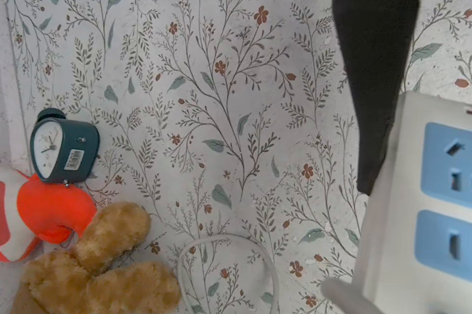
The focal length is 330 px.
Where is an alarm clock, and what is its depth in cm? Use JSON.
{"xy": [63, 146], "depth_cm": 45.4}
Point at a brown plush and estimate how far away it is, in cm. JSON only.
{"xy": [70, 295], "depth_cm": 40.0}
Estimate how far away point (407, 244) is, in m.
0.11
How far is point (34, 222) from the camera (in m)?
0.46
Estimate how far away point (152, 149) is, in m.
0.46
